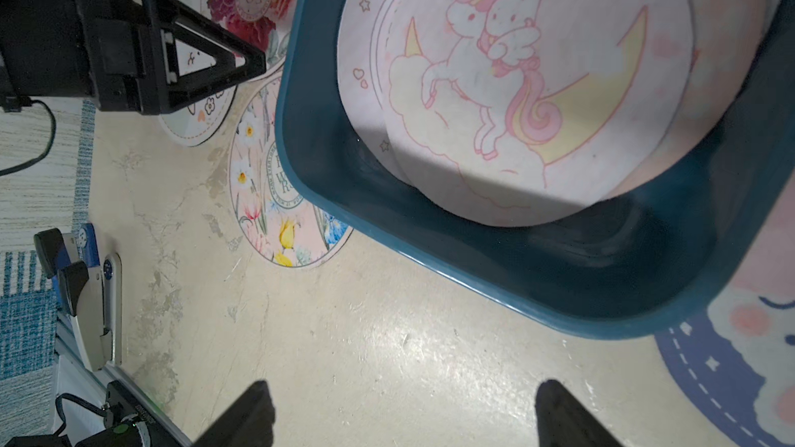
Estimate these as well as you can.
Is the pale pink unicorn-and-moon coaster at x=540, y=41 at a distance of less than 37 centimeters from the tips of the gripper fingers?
yes

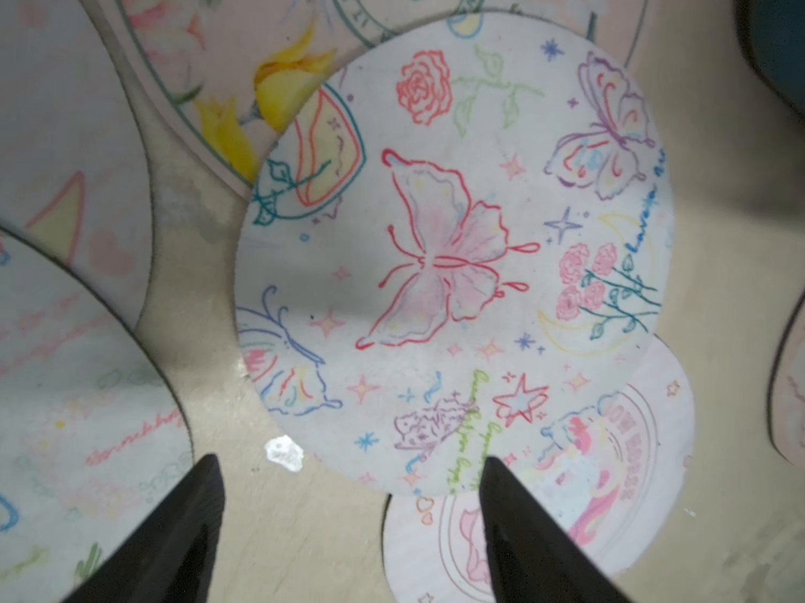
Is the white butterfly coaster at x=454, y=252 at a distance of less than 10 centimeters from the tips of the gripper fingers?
yes

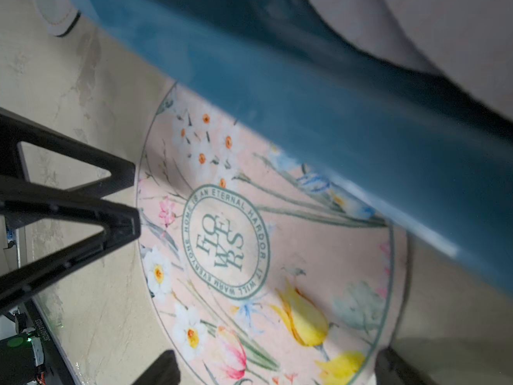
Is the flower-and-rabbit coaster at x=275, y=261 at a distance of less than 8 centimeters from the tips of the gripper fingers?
yes

